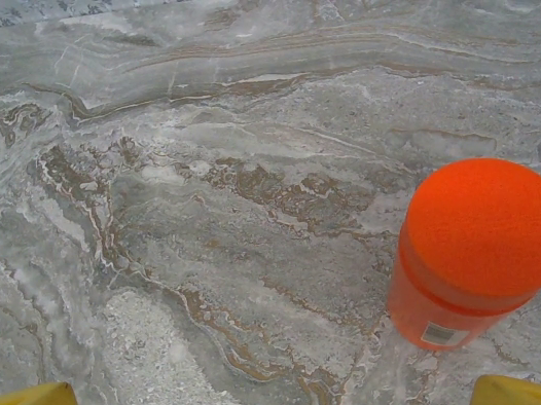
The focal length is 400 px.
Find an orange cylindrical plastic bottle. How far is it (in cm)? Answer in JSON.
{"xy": [487, 235], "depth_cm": 12.9}
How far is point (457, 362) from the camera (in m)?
0.215
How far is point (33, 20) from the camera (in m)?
0.448
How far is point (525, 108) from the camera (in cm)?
26.5
